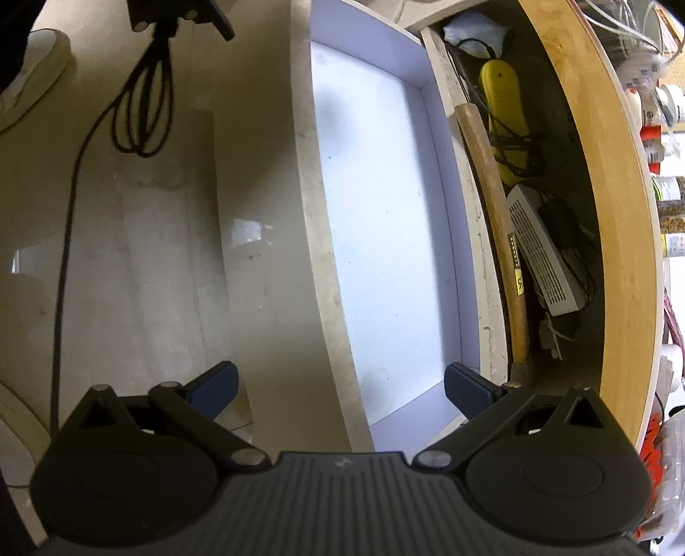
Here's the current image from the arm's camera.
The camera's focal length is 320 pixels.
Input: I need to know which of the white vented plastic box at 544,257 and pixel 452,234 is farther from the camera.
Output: Pixel 452,234.
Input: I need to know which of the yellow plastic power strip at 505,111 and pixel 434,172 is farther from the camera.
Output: Pixel 434,172.
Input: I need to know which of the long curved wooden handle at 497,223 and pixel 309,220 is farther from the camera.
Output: The long curved wooden handle at 497,223.
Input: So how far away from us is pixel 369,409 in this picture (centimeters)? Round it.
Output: 28 centimetres.
